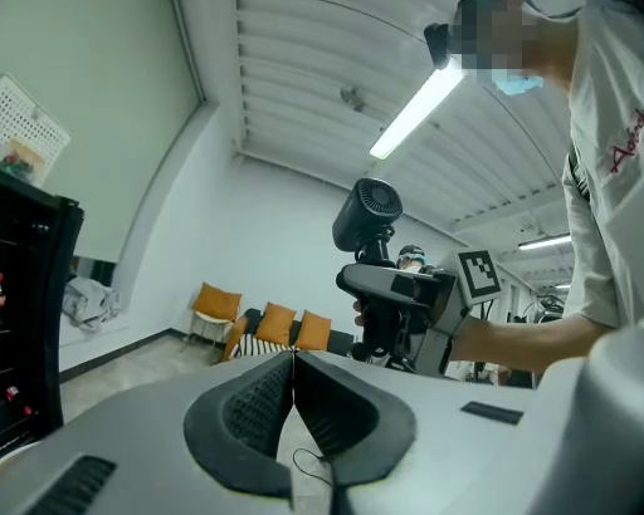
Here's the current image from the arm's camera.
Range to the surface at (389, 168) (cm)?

224.0 cm

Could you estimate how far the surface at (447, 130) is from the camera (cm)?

163.2 cm

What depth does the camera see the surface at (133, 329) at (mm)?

1116 mm

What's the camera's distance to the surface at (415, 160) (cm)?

221.0 cm

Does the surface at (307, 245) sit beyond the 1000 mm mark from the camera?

yes

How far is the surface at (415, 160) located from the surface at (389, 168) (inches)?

15.2 in

